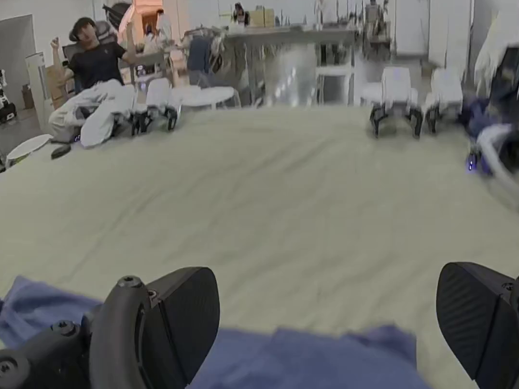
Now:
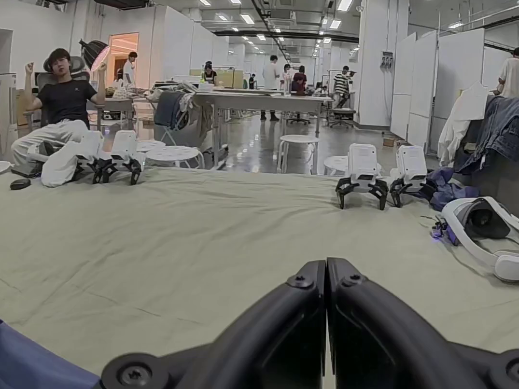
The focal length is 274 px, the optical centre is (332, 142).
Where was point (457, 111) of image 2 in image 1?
[493, 37]
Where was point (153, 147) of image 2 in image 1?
[189, 94]
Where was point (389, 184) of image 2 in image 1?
[424, 112]
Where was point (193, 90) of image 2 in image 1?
[223, 33]
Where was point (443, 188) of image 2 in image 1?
[480, 117]
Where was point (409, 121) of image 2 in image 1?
[447, 49]
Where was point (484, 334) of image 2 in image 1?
[511, 271]
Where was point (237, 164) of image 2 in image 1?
[276, 100]
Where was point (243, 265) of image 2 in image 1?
[278, 196]
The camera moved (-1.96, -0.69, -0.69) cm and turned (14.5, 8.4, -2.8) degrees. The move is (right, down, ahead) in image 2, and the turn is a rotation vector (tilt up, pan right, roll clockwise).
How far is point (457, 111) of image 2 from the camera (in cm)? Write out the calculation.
In image 1: (493, 37)
Lens distortion: too large to triangulate
Depth by eye: about 96.9 cm
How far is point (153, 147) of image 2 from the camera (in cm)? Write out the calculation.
In image 1: (189, 94)
Lens distortion: too large to triangulate
Depth by eye: about 140.6 cm
